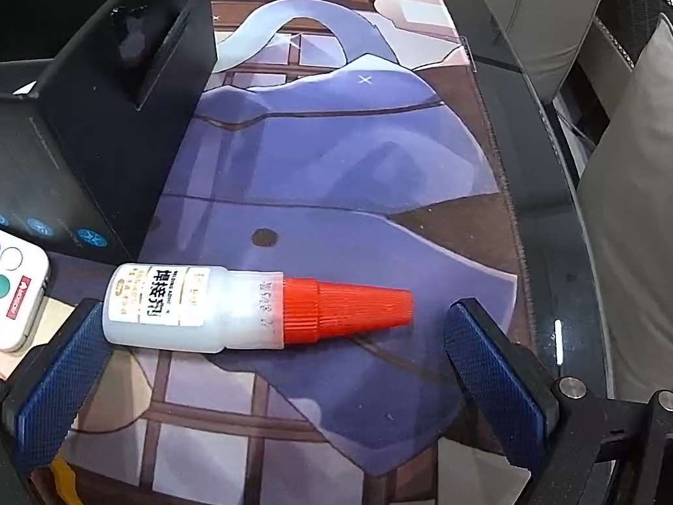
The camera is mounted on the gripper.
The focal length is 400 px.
> If objects were handed over in order from the top of the image to the bottom, which of the yellow clip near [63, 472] or the white glue bottle near [168, 307] would be handed over first?
the white glue bottle
> If you removed whichever of the yellow clip or the white glue bottle near [168, 307] is further left in the image, which would remain?
the white glue bottle
> Would the yellow clip have to move leftward in the picture to reach its centre?
no
> The white glue bottle near [168, 307] would fall on which page of a book spread, right or left, if the image is printed as-is?
left
> Assuming x increases rightward, does the black box near [106, 21] have a larger x-coordinate than the image's centre pixel?
no
